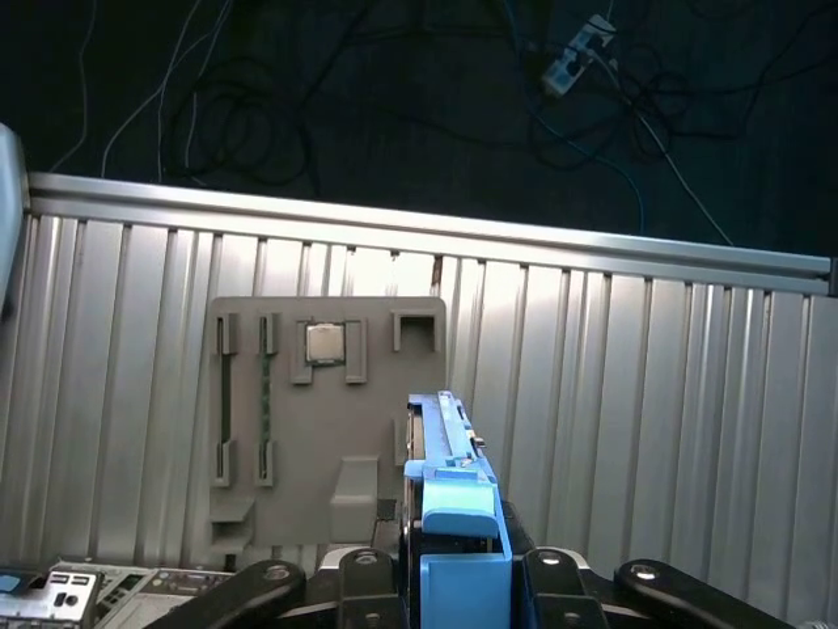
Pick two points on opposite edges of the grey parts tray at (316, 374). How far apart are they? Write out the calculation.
Real size ≈ 21.7 cm
Edges: (325, 298), (325, 543)
Size in pixels = 543 - 298 = 245 px
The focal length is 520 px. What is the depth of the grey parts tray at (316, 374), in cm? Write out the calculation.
Depth = focal length · real size / size in pixels = 520 · 21.7 / 245 = 46.1 cm
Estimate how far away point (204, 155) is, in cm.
130.0
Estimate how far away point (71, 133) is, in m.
1.29
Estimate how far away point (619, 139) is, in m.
1.35
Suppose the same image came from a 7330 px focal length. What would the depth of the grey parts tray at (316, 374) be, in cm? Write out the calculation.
Depth = focal length · real size / size in pixels = 7330 · 21.7 / 245 = 649.2 cm
